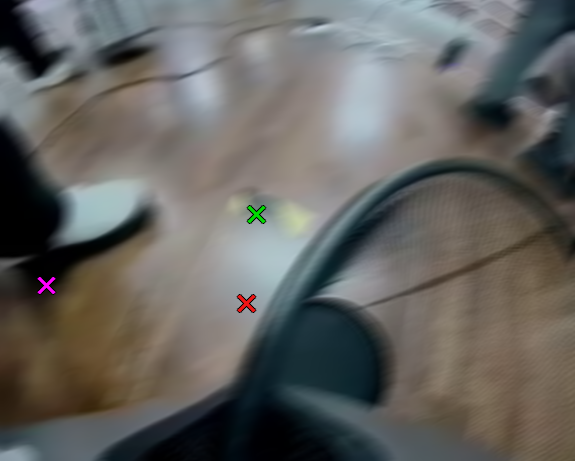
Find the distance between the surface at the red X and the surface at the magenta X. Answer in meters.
0.364 m.
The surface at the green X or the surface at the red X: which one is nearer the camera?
The surface at the red X.
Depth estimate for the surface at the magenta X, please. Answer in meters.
0.299 m.
